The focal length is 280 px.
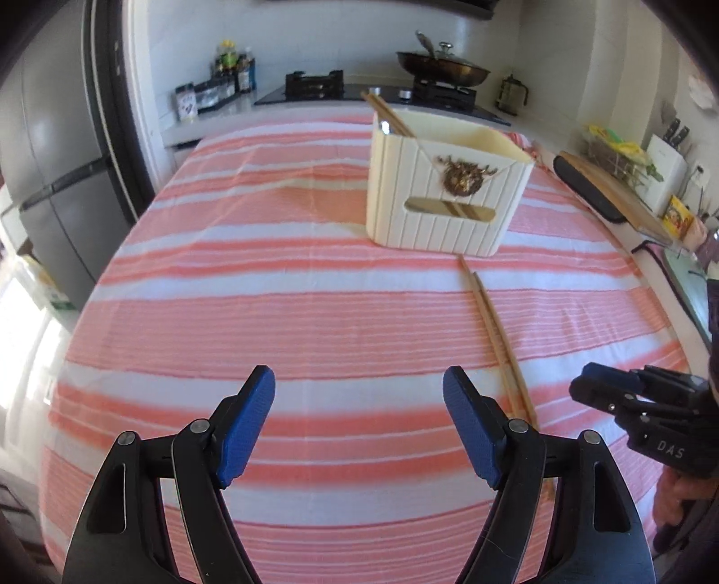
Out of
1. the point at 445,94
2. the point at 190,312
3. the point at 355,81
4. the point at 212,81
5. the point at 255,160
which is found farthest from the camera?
the point at 355,81

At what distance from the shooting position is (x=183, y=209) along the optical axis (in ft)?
1.095

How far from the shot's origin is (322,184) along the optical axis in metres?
0.370

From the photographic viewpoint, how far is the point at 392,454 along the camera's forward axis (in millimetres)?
162

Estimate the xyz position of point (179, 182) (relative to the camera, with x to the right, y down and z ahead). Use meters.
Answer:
(-0.324, -0.209, 0.399)

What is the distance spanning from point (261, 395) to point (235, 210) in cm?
30.0

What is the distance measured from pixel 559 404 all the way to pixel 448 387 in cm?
16.6

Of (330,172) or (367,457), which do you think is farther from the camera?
(330,172)

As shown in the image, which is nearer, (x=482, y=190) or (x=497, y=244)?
(x=482, y=190)

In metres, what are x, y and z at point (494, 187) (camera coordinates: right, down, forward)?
(0.129, -0.103, 0.222)

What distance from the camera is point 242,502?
131mm

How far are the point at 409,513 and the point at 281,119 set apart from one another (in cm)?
71.0

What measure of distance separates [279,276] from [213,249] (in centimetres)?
9.4

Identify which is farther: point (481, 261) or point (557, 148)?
point (557, 148)

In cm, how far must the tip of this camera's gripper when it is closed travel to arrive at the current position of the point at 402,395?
7.7

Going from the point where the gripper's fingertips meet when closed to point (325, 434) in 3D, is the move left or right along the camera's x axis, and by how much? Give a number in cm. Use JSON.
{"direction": "left", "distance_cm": 2.1}

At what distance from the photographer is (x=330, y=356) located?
0.208 meters

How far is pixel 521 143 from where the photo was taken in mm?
556

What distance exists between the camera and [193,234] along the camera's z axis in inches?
11.53

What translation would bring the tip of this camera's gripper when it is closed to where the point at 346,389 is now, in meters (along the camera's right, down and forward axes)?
(-0.007, 0.031, 0.061)

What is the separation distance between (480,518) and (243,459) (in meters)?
0.163

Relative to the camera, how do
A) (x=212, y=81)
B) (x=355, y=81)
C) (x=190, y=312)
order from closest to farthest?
1. (x=190, y=312)
2. (x=212, y=81)
3. (x=355, y=81)

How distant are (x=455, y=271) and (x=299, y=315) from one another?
0.163 m

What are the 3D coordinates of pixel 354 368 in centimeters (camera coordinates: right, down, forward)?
(-0.2, 5.3, 20.3)

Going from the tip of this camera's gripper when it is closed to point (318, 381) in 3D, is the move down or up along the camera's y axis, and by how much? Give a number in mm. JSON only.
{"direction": "down", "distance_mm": 26}

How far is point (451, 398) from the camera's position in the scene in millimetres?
102

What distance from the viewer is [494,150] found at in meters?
0.272
